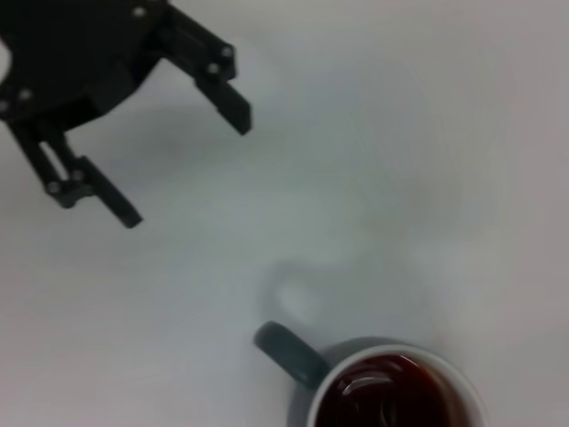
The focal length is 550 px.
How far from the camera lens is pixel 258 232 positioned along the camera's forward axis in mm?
344

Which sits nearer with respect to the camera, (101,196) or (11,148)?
(101,196)

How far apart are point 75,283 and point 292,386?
141 mm

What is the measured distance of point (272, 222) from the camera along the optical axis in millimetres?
346

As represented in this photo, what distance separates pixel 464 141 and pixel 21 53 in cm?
26.2

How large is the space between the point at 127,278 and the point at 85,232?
0.128 ft

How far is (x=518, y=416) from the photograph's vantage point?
31.7 centimetres

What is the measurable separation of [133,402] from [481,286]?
214 millimetres

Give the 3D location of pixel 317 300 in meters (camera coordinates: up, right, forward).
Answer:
(-0.052, 0.020, 0.333)

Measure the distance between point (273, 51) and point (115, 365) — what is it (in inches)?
8.84

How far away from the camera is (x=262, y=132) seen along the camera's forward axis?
36.4 centimetres

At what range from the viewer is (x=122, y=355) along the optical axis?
0.321 metres

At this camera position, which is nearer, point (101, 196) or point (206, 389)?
point (101, 196)

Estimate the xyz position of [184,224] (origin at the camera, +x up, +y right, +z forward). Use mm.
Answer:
(-7, -62, 345)

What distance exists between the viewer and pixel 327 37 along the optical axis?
0.385 m

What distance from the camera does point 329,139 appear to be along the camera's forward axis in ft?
1.192

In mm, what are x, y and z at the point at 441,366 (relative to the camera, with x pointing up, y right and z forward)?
(-69, 70, 249)

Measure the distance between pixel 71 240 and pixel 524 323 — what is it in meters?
0.276

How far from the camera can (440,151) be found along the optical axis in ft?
1.189

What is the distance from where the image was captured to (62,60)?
0.790 feet

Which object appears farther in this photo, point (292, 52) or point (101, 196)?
point (292, 52)
